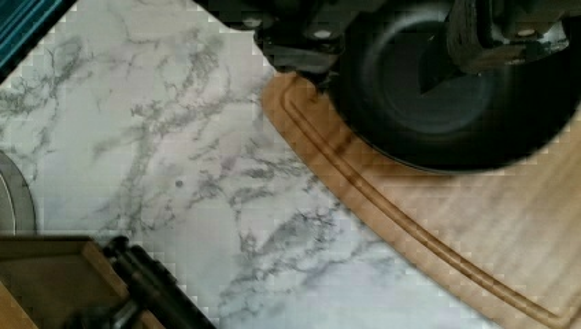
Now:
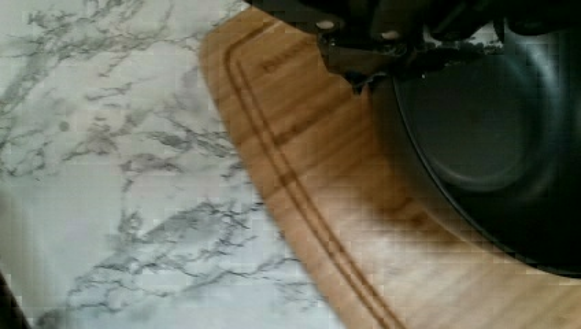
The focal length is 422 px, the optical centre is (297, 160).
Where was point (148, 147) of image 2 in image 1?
[243, 183]
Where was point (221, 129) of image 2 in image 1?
[292, 155]
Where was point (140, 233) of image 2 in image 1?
[257, 248]
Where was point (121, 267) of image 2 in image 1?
[250, 278]
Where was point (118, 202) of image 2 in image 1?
[234, 229]
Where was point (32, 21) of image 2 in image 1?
[134, 113]
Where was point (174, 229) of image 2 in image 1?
[280, 239]
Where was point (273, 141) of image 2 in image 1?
[334, 153]
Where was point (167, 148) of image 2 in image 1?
[257, 180]
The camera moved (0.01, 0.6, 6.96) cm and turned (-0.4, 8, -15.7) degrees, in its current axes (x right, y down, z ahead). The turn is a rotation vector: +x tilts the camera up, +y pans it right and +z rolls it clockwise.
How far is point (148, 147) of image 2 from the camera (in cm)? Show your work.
In image 1: (243, 183)
Lens distortion: small
Corrected for the turn = (243, 183) rotated by (0.4, -8, 15.7) degrees = (178, 157)
Shift in x = 178 - 148 = 30 px
Pixels from centre = 178 - 297 = -119 px
Depth = (focal length * move right - pixels from centre * move ahead) / shift = (422 * 0.01 - (-119) * 6.96) / 30 = (4.22 - (-828.24)) / 30 = 832.46 / 30 = 27.7 cm
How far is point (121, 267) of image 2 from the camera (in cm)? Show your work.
In image 1: (250, 278)
Lens distortion: small
Corrected for the turn = (250, 278) rotated by (0.4, -8, 15.7) degrees = (159, 253)
Shift in x = 159 - 121 = 38 px
Pixels from centre = 159 - 297 = -138 px
Depth = (focal length * move right - pixels from centre * move ahead) / shift = (422 * 0.01 - (-138) * 6.96) / 38 = (4.22 - (-960.48)) / 38 = 964.7 / 38 = 25.4 cm
